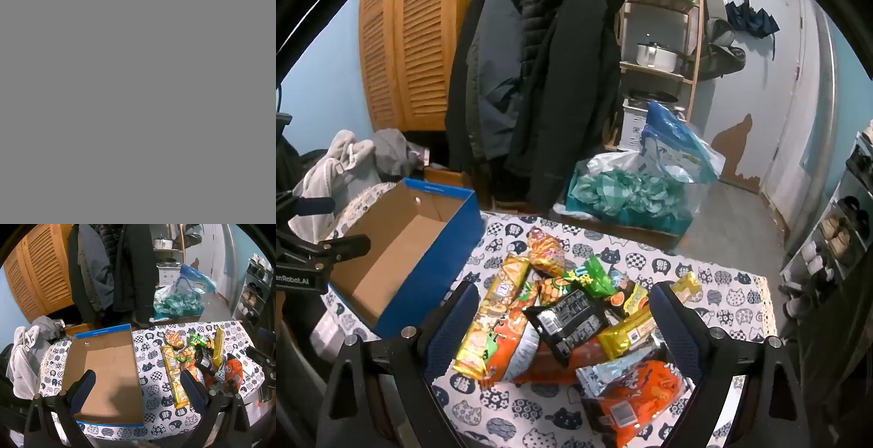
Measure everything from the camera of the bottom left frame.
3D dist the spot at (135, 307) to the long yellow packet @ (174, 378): 28.3 cm.
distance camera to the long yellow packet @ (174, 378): 23.2 cm.
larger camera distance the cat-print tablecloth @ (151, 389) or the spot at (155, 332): The spot at (155, 332).
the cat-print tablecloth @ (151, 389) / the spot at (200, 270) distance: 177.5 cm.
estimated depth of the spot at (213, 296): 125.4 cm.
